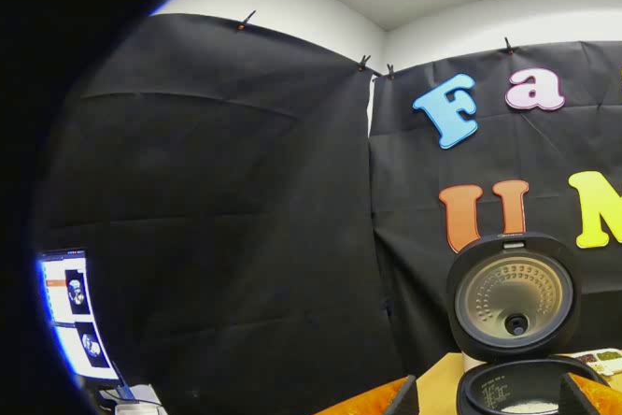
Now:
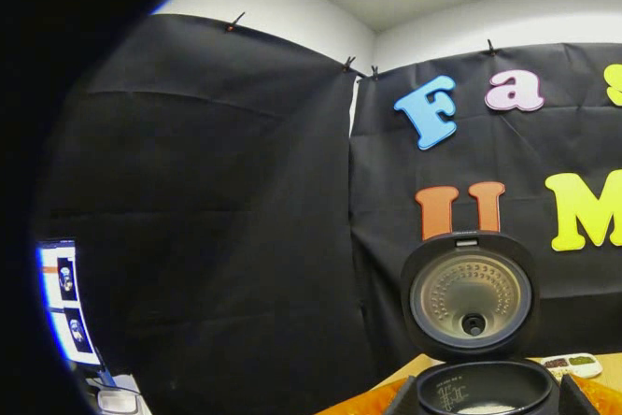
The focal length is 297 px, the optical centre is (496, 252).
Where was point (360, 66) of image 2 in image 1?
[375, 65]
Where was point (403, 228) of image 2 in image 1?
[427, 227]
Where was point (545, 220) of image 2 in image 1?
[570, 217]
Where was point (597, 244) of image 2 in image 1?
[620, 241]
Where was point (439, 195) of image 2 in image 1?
[463, 194]
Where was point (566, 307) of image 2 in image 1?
[592, 303]
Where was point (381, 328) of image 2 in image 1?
[407, 329]
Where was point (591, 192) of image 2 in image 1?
[614, 189]
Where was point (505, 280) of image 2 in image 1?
[548, 281]
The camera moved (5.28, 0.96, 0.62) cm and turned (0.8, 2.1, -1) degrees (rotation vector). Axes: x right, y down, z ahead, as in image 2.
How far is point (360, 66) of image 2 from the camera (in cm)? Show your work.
In image 1: (375, 65)
Lens distortion: too large to triangulate
Depth ~ 101.2 cm
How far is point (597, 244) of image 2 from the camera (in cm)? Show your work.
In image 1: (620, 241)
Lens distortion: too large to triangulate
Depth ~ 98.2 cm
